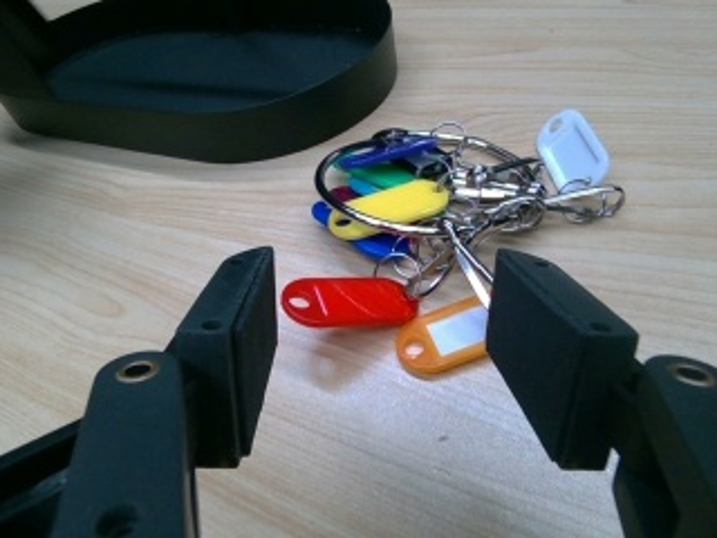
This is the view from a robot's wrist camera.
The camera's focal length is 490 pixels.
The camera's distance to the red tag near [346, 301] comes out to 15.9 centimetres.
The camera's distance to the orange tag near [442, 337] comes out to 15.8 centimetres.
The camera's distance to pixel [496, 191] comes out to 18.6 centimetres.
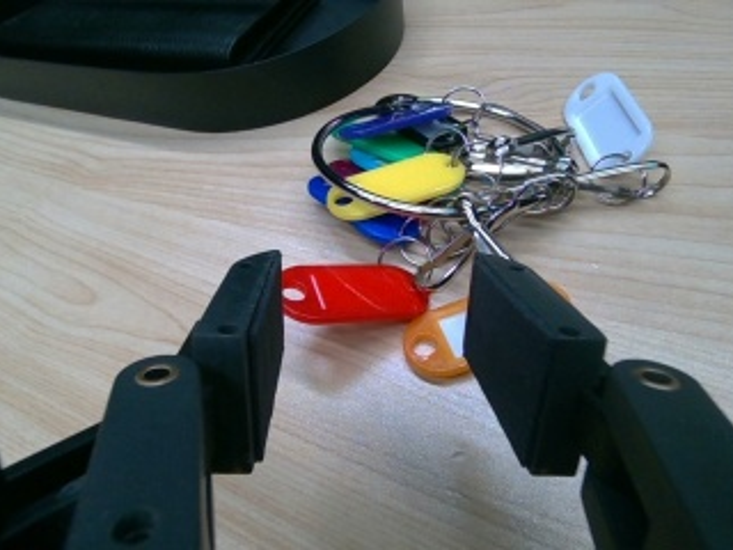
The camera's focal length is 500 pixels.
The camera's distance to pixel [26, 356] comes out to 16.2 centimetres.
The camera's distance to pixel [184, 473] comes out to 5.1 centimetres.
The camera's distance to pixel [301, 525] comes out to 11.9 centimetres.
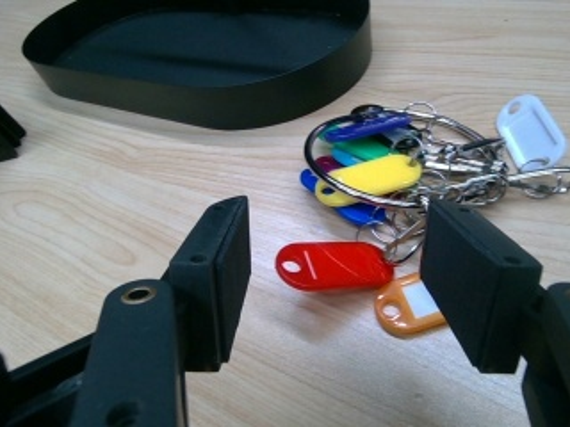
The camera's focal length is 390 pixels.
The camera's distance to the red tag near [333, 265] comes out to 14.3 centimetres.
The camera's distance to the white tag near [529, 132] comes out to 17.1 centimetres.
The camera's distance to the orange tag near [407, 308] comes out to 13.7 centimetres.
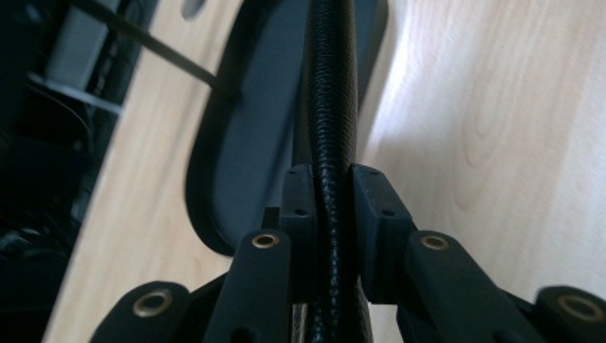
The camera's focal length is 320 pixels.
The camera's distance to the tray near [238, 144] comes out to 32.8 centimetres.
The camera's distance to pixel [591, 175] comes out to 18.6 centimetres.
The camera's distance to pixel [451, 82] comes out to 23.6 centimetres.
